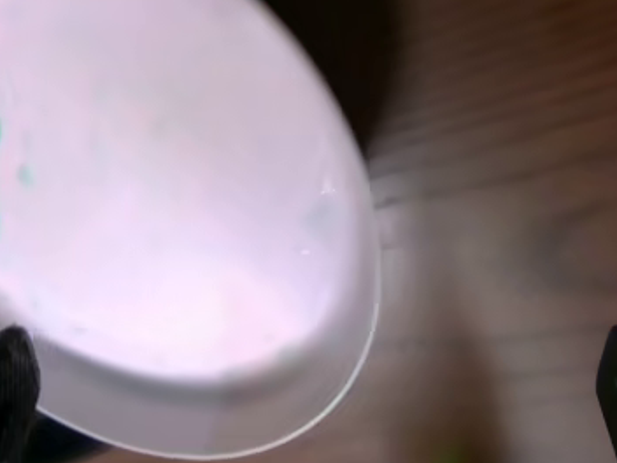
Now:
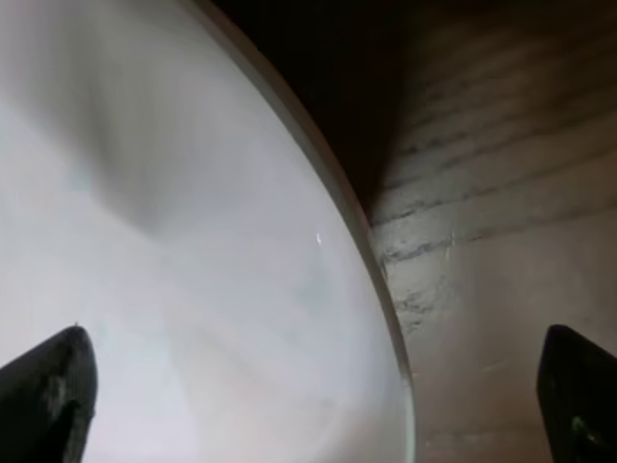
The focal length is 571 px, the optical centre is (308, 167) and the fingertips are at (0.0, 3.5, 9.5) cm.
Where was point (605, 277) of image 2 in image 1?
[510, 231]
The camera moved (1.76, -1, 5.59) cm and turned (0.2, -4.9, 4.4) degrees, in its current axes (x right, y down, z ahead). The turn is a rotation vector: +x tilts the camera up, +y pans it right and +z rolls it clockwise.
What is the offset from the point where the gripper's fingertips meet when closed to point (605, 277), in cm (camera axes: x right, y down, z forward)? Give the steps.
Match in image 1: (510, 231)
Lens distortion: small
Without the rotation = (510, 231) rotated by (-0.2, 4.9, -4.4) degrees = (571, 217)
Shift in y = 217 - 277 = -60 px
Pixels from centre = 217 - 167 = 50 px
Depth = (focal length * move down - pixels from centre * move ahead) / shift = (571 * (-1) - 50 * 5.59) / (-60) = (-571 - 279.5) / (-60) = -850.5 / (-60) = 14.2 cm
Right of the camera = (x - centre x) * depth / focal length = (605 - 308) * 14.2 / 571 = 7.4 cm
Down from the camera = (y - centre y) * depth / focal length = (277 - 167) * 14.2 / 571 = 2.7 cm
Offset = (right, down, depth) - fingertips = (7.4, 2.7, 14.2) - (0.0, 3.5, 9.5) = (7.4, -0.8, 4.7) cm
Would the fingertips close on that exact spot? no
